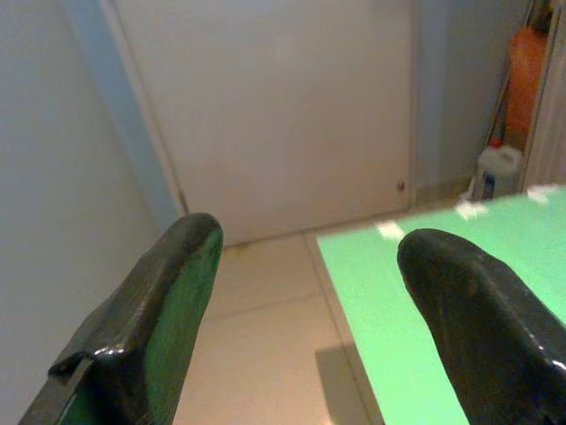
white jug position in the image: x=496, y=167
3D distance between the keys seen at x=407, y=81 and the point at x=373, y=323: no keys in this image
